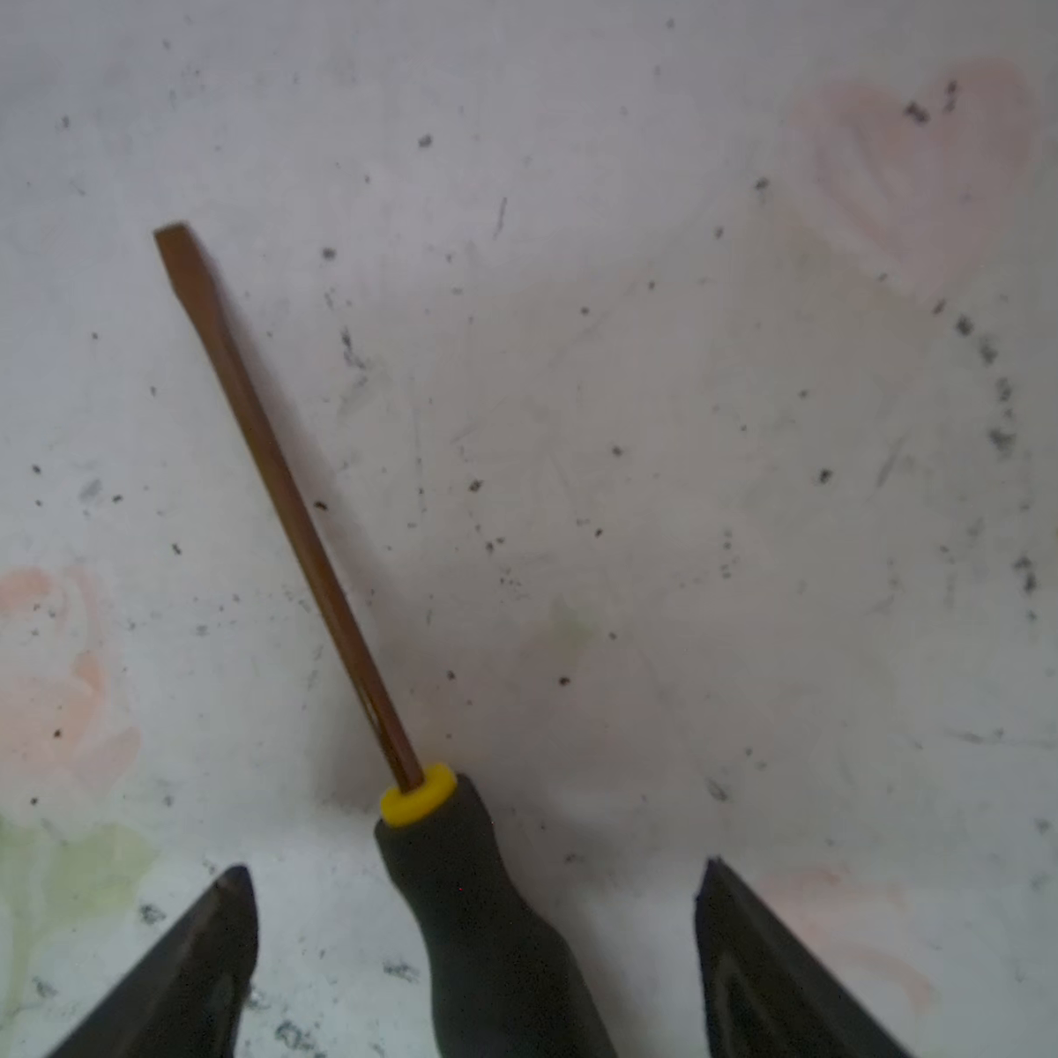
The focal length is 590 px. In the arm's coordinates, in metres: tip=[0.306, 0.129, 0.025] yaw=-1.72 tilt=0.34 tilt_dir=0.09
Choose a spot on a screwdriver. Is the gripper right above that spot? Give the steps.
Screwdriver: at (512, 1001)
Where the gripper would land: (483, 875)
Error right in the picture ≈ 0.005 m
Error up in the picture ≈ -0.017 m
Picture right, in the arm's axes = (cos(yaw), sin(yaw)) = (cos(-1.72), sin(-1.72)) = (-0.149, -0.989)
Picture up, in the arm's axes = (-sin(yaw), cos(yaw)) = (0.989, -0.149)
Move = error right × picture right + error up × picture up = 0.005 × (-0.149, -0.989) + (-0.017) × (0.989, -0.149) = (-0.018, -0.002) m
New position = tip + move = (0.306, 0.129) + (-0.018, -0.002) = (0.288, 0.127) m
Distance to move = √((-0.018)² + (-0.002)²) = 0.018 m
Lined up (within 0.02 m)? 0.018 < 0.02, so yes
